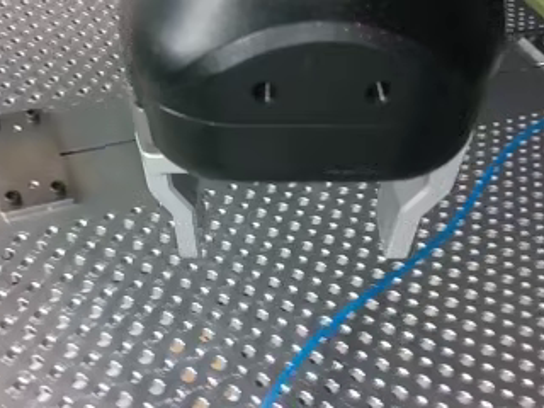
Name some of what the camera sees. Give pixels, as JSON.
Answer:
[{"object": "blue cable", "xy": [403, 271]}]

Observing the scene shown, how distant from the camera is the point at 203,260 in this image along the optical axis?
0.364 m

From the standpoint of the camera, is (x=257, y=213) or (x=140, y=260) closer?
(x=140, y=260)

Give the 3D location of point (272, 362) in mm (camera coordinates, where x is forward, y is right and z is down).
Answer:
(328, 1, 102)

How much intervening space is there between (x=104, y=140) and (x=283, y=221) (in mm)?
160

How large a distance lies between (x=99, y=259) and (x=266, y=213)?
130 millimetres

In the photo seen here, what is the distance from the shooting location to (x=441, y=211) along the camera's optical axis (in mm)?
446

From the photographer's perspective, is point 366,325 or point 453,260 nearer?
point 366,325

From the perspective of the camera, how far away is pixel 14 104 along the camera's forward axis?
0.423m

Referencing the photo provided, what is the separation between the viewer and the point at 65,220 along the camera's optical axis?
0.363 metres

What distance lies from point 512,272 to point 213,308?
24.3 cm

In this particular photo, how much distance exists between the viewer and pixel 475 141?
516mm

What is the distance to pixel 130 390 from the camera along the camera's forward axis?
29.8 cm

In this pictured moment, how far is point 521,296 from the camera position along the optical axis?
0.404 metres

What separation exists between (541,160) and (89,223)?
16.82 inches

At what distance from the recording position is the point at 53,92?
44.1cm

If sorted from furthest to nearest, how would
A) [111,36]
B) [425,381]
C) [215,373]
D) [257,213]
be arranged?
[111,36] → [257,213] → [425,381] → [215,373]

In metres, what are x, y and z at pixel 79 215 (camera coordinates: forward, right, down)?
(0.367, -0.139, 0.008)
